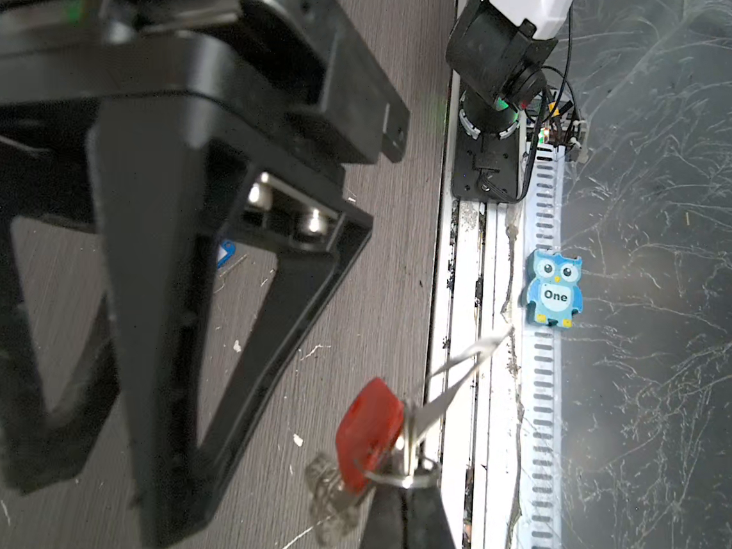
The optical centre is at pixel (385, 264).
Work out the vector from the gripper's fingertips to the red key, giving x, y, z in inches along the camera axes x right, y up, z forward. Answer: -0.3, 0.5, 0.4
